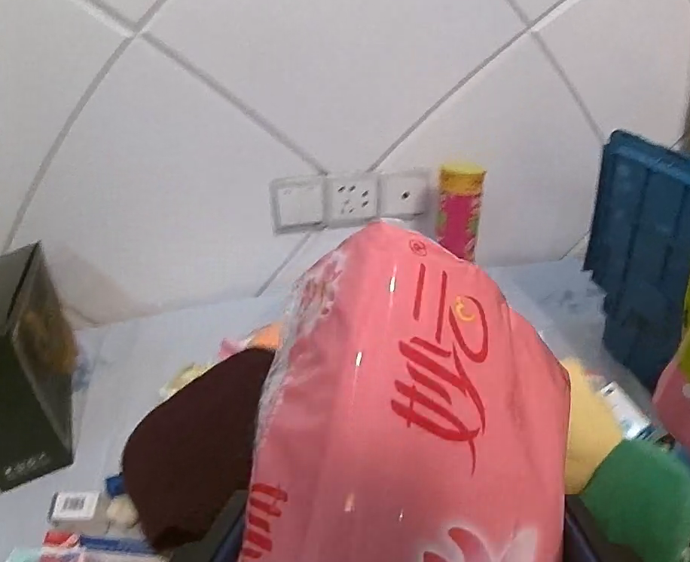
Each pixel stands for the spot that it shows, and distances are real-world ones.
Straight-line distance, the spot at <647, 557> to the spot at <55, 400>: 23.0 in.
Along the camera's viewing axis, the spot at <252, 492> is 2.9 in out.
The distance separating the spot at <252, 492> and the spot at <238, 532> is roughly 0.6 in.
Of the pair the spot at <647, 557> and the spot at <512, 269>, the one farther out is the spot at <512, 269>.
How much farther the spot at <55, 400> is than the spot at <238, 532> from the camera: 14.5 in.
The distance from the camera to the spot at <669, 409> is 5.8 in.
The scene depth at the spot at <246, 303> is 28.4 in.
